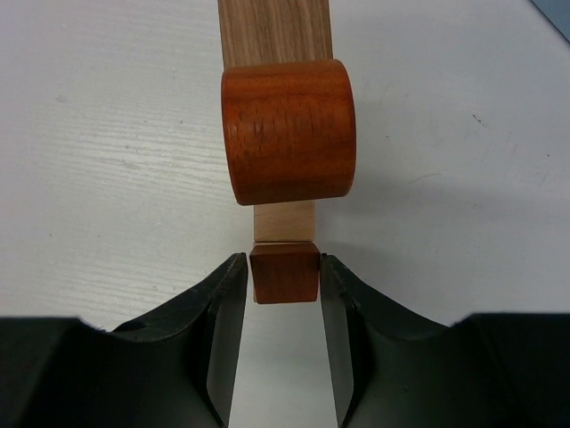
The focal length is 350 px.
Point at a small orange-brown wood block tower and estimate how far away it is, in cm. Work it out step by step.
Pixel: (288, 106)
Edges: (226, 152), (355, 147)
Span in pixels = sqrt((355 - 226)**2 + (152 - 147)**2) = 129 px
True span ~ 3.0 cm
Depth = focal length * true span / span in pixels = 350 * 3.0 / 129 = 8.1 cm
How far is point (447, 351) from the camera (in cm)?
3.9
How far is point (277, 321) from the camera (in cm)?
20.4
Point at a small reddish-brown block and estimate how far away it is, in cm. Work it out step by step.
Pixel: (283, 267)
Edges: (284, 244), (287, 302)
Span in pixels = sqrt((287 - 284)**2 + (302 - 244)**2) = 58 px
True span ~ 2.7 cm
Depth = focal length * true span / span in pixels = 350 * 2.7 / 58 = 16.3 cm
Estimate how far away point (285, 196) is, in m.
0.09
